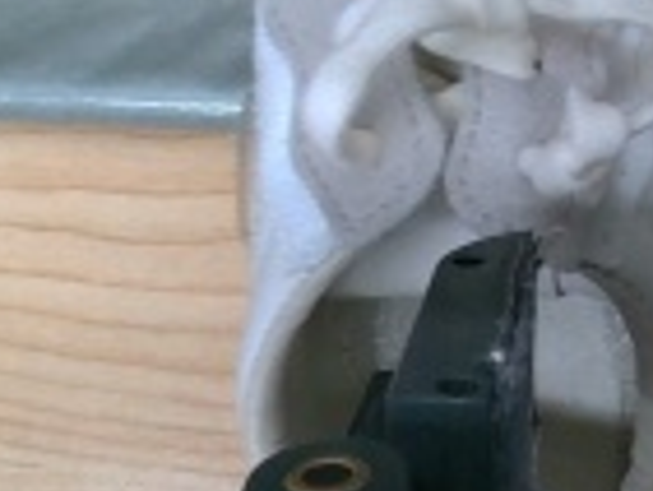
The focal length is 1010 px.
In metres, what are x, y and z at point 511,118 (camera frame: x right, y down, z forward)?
(0.022, -0.015, 0.118)

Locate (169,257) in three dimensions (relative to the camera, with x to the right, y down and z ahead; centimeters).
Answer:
(-2.9, 0.2, 21.4)

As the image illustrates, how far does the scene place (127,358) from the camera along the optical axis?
215 millimetres

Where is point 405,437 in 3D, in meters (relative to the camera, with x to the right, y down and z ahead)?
(0.006, 0.014, 0.076)

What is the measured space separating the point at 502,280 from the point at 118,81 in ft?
0.46

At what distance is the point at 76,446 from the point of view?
21.6 centimetres

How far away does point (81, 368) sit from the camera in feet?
0.71

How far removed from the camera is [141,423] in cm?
21.2

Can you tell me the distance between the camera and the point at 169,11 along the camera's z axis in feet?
0.71

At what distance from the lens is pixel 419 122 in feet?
0.39

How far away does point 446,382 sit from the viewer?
77 millimetres

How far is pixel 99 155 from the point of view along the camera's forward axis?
0.22m

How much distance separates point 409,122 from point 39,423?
13.0 cm

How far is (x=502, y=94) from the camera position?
0.12m

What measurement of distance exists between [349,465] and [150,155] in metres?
0.15
